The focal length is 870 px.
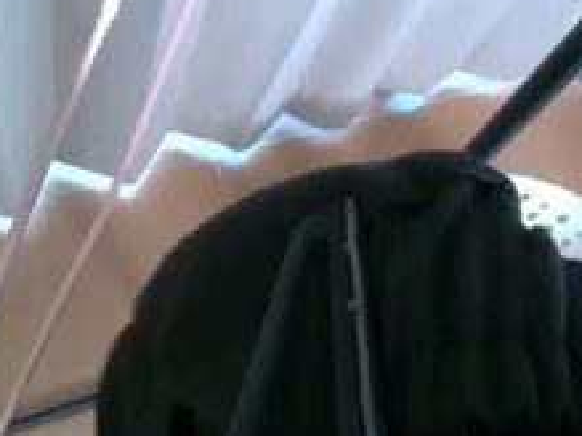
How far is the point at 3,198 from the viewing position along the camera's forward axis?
1.300 meters

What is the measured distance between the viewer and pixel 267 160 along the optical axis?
1575 mm

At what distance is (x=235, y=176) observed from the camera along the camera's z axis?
1544 mm

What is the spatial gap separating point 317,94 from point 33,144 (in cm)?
49.9

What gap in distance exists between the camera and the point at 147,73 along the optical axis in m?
1.149

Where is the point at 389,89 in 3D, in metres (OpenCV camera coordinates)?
(0.185, -0.240, 1.632)

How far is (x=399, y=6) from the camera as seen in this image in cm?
127.5

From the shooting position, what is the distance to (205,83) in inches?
53.16

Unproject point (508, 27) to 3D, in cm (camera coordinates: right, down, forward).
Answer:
(38.4, -33.3, 153.1)

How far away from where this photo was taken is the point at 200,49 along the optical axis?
1.272 metres

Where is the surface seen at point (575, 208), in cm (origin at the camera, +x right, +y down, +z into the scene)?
(44.0, -1.4, 133.2)

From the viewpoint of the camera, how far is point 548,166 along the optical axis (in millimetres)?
1745

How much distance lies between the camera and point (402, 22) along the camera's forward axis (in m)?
1.320
